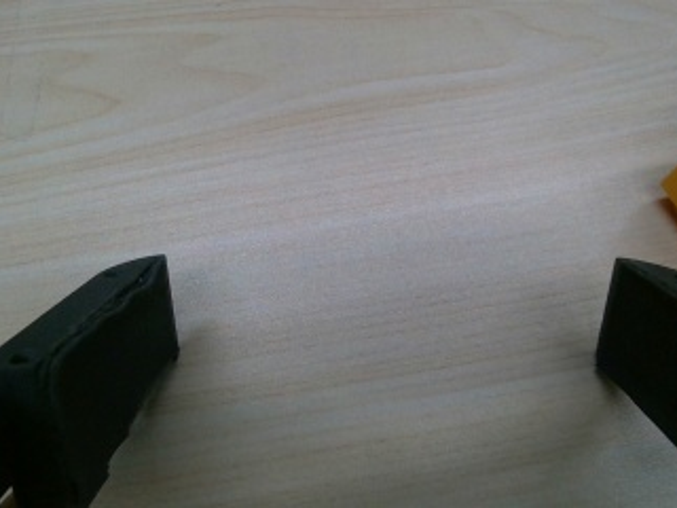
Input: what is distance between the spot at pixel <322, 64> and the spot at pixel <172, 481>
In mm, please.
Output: about 116 mm
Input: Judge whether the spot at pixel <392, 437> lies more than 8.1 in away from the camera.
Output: no
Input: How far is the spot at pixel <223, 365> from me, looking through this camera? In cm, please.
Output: about 9.8 cm
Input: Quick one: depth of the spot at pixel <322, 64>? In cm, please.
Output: about 13.8 cm
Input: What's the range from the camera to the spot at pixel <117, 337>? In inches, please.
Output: about 2.7 in
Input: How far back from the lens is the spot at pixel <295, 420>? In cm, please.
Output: about 9.3 cm
